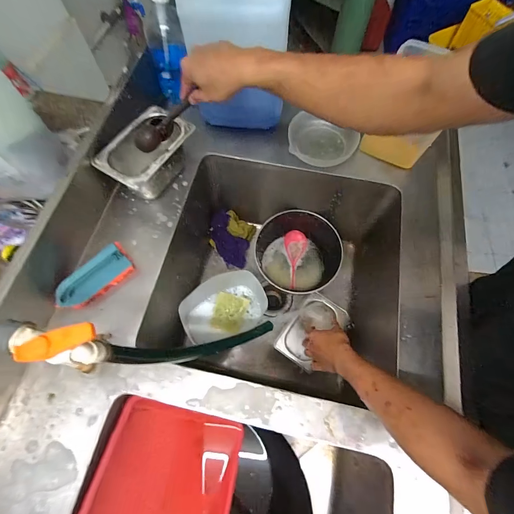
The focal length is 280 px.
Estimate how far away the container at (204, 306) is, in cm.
69.0
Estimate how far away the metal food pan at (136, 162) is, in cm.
57.6
